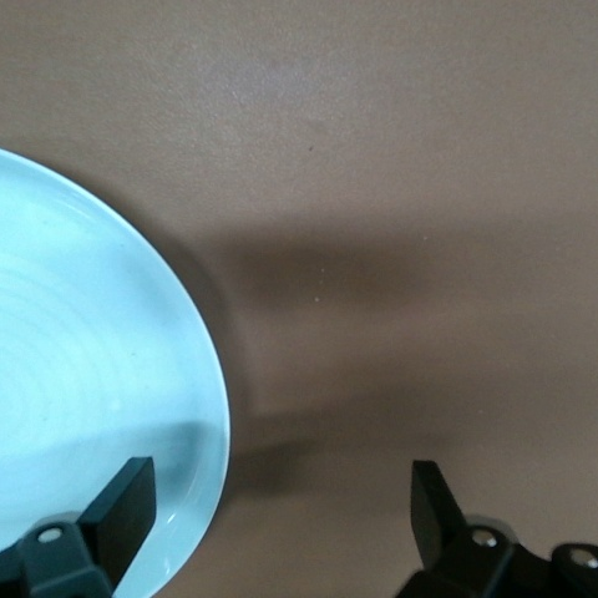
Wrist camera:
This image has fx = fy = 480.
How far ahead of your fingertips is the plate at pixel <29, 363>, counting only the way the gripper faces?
Approx. 0.012 m.
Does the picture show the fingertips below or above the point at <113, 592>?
Above.
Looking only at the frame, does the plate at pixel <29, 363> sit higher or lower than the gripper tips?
Higher.
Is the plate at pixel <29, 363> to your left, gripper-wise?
Yes
